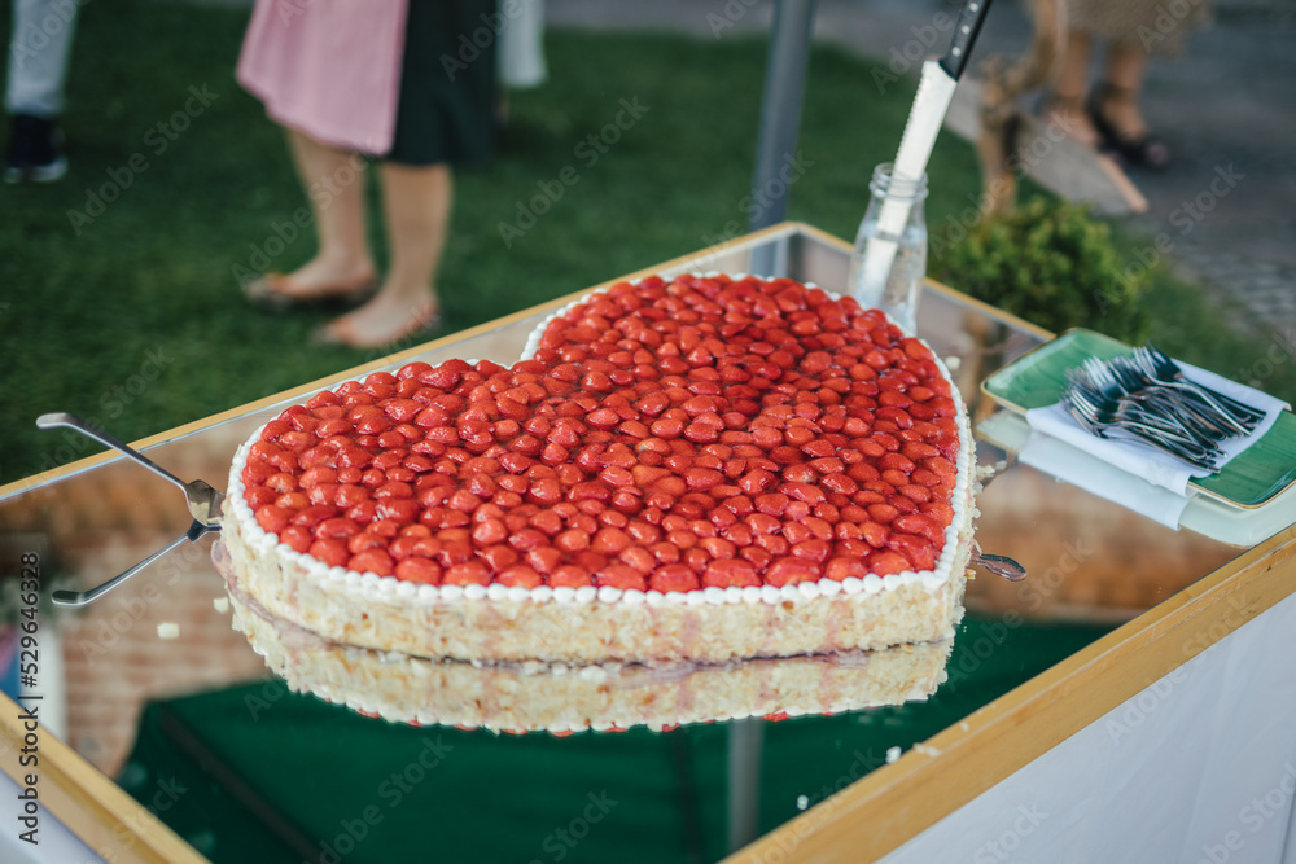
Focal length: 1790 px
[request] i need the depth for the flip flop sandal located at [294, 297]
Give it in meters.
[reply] 2.5 m
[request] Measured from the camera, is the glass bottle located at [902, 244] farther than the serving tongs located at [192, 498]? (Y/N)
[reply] Y
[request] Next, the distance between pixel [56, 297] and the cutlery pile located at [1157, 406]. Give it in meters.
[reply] 1.6 m
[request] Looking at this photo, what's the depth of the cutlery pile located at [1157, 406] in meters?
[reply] 1.4 m
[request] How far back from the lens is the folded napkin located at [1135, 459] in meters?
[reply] 1.3 m
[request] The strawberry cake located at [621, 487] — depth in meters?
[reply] 1.2 m
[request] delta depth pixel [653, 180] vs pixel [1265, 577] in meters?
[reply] 1.8 m
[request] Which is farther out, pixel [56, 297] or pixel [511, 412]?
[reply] pixel [56, 297]
